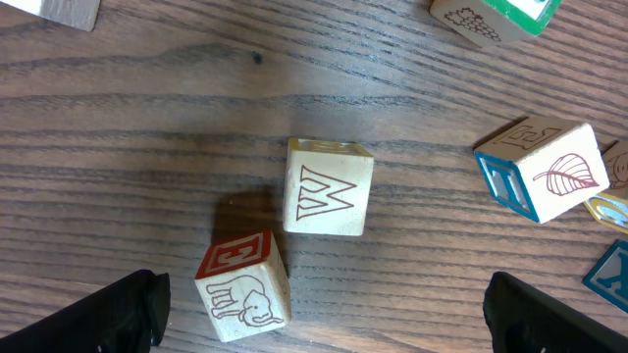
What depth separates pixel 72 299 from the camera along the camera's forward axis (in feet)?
0.485

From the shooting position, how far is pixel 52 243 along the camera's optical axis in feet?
0.460

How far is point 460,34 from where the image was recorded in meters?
0.133

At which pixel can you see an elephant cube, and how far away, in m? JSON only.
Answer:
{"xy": [243, 288], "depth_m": 0.120}

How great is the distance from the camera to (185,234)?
0.144m

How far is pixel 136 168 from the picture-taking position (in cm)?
13.5

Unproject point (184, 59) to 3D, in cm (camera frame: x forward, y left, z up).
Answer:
(12.6, 5.2, 4.7)

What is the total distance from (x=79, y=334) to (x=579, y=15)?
0.204m

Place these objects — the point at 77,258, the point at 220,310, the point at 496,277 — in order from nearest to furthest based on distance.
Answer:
the point at 496,277 < the point at 220,310 < the point at 77,258

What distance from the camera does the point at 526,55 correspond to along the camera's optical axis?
138 mm

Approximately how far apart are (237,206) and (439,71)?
0.106 meters

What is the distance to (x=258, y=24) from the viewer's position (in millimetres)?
125

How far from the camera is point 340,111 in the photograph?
137 millimetres

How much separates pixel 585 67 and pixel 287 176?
143 millimetres

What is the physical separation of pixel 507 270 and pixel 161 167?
17.8cm

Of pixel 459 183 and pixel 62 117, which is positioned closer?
pixel 62 117

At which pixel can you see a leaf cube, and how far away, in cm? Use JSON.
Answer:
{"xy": [540, 169], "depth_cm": 11.8}

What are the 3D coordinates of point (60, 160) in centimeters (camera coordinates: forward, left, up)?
(13.1, 10.6, 0.7)

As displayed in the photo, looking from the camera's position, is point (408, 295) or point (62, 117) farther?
point (408, 295)
